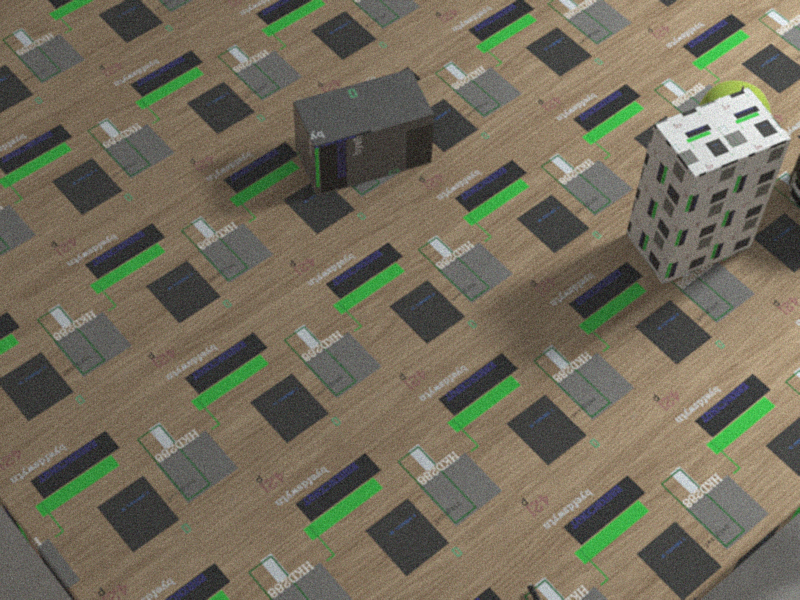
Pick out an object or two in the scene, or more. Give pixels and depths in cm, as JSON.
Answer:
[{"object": "box", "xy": [363, 131], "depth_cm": 136.4}]

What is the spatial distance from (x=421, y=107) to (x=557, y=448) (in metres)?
0.35

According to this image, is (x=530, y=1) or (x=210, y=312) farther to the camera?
(x=530, y=1)

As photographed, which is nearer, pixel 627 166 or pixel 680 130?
pixel 680 130

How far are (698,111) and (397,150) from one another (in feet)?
0.97

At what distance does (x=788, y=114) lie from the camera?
148.5 cm

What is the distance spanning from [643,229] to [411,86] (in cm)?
26.0

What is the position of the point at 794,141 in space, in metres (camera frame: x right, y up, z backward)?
(0.397, 0.160, -1.465)

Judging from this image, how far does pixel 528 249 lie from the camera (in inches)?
54.44

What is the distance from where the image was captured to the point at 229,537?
1.21 meters

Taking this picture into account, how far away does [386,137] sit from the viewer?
1379 millimetres

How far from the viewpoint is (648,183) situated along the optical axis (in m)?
1.31

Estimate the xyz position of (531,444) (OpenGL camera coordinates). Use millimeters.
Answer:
(114, -126, -1266)

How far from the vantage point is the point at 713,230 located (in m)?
1.32

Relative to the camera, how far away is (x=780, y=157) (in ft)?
4.18

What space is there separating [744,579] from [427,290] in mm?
1049

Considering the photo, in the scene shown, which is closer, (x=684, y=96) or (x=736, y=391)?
(x=736, y=391)

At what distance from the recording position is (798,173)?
4.574ft
